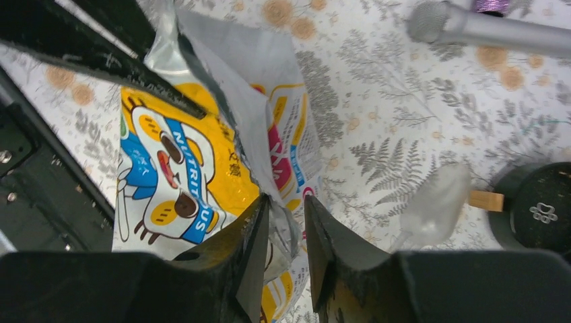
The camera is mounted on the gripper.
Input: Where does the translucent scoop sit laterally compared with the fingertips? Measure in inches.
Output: 7.0 inches right.
